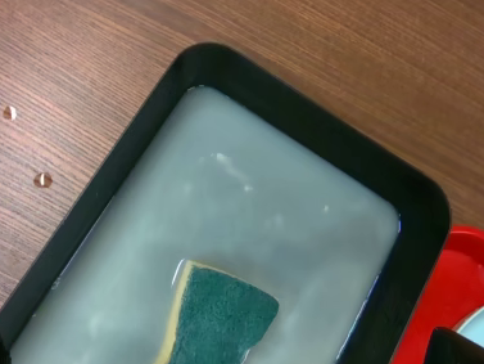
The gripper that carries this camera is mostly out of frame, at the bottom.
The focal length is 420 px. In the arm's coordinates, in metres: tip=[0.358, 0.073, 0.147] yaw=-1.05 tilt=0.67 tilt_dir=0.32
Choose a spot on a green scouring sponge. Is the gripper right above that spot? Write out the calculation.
Green scouring sponge: pixel (224, 311)
Where the gripper would land: (178, 315)
Error right in the picture ≈ 0.024 m
Error up in the picture ≈ 0.002 m
Picture right, in the arm's axes = (cos(yaw), sin(yaw)) = (cos(-1.05), sin(-1.05)) = (0.498, -0.867)
Picture up, in the arm's axes = (-sin(yaw), cos(yaw)) = (0.867, 0.498)
Move = error right × picture right + error up × picture up = 0.024 × (0.498, -0.867) + 0.002 × (0.867, 0.498) = (0.014, -0.020) m
Goal = tip + move = (0.358, 0.073) + (0.014, -0.020) = (0.372, 0.053) m
Distance to move = √(0.014² + (-0.020)²) = 0.024 m
Lined up (within 0.02 m)? 0.024 ≥ 0.02, so no
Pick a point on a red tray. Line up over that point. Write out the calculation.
Red tray: pixel (483, 272)
Where the gripper would land: (178, 315)
Error right in the picture ≈ 0.210 m
Error up in the picture ≈ 0.026 m
Picture right, in the arm's axes = (cos(yaw), sin(yaw)) = (cos(-1.05), sin(-1.05)) = (0.498, -0.867)
Picture up, in the arm's axes = (-sin(yaw), cos(yaw)) = (0.867, 0.498)
Move = error right × picture right + error up × picture up = 0.210 × (0.498, -0.867) + 0.026 × (0.867, 0.498) = (0.127, -0.169) m
Goal = tip + move = (0.358, 0.073) + (0.127, -0.169) = (0.485, -0.096) m
Distance to move = √(0.127² + (-0.169)²) = 0.211 m
Lined up to begin with (within 0.02 m)? 0.211 ≥ 0.02, so no
